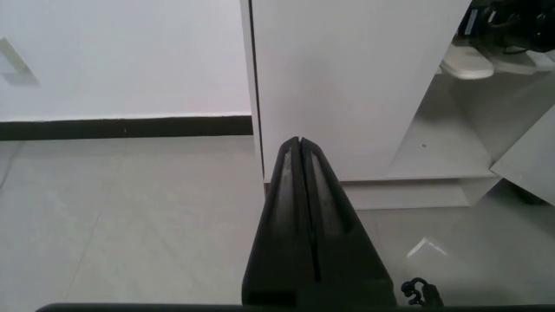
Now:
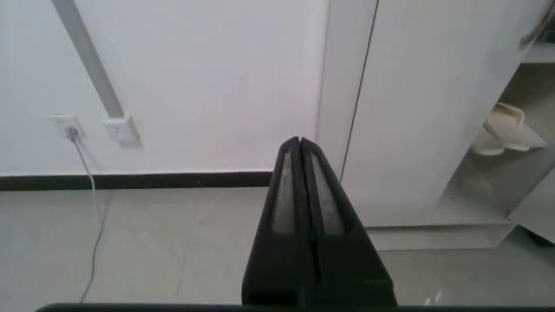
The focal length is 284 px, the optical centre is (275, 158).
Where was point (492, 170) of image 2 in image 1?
[478, 109]
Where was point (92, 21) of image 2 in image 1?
out of view
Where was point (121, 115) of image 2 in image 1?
out of view
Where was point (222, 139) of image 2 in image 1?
[136, 74]
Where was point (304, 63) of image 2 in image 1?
out of view
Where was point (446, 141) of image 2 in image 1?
[399, 47]
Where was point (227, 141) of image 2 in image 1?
[143, 76]
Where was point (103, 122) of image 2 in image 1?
out of view
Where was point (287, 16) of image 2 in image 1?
out of view
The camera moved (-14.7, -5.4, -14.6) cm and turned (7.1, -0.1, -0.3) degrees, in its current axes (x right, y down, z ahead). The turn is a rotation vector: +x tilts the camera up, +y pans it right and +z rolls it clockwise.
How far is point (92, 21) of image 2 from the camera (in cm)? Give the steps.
In image 1: out of view, so can't triangulate
Depth by eye ~ 54.5 cm
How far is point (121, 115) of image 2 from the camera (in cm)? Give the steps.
In image 1: out of view, so can't triangulate
Depth by eye ~ 67.9 cm
